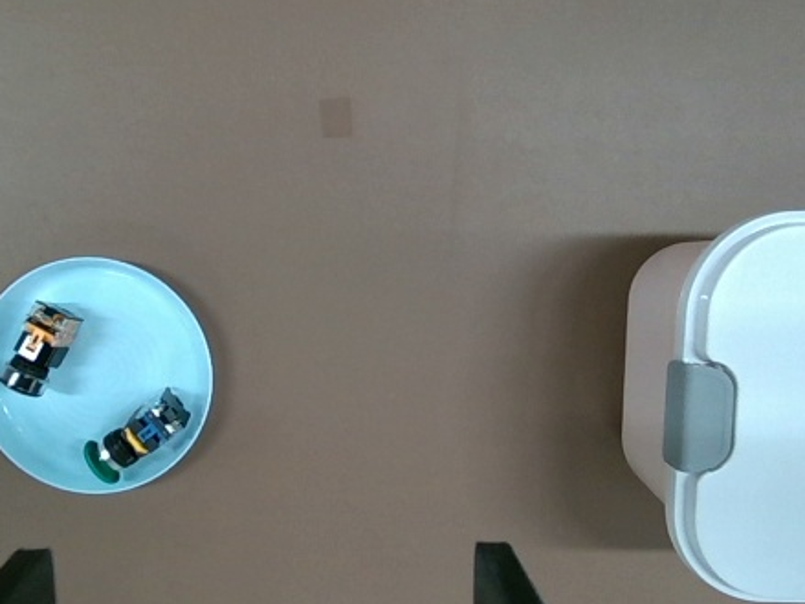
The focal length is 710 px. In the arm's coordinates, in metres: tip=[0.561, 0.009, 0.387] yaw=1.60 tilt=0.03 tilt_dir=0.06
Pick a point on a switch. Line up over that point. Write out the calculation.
Switch: pixel (44, 346)
Where the gripper would land: (300, 314)
Gap right in the picture ≈ -0.189 m
Gap up in the picture ≈ -0.016 m
Picture right, in the arm's axes = (cos(yaw), sin(yaw)) = (cos(1.60), sin(1.60)) = (-0.029, 1.000)
Picture up, in the arm's axes = (-sin(yaw), cos(yaw)) = (-1.000, -0.029)
Move = gap right × picture right + gap up × picture up = -0.189 × (-0.029, 1.000) + (-0.016) × (-1.000, -0.029) = (0.021, -0.189) m
Target = tip + move = (0.561, 0.009) + (0.021, -0.189) = (0.582, -0.180) m
Distance to move = √(0.021² + (-0.189)²) = 0.190 m
Already lined up (within 0.02 m)? 0.190 ≥ 0.02, so no
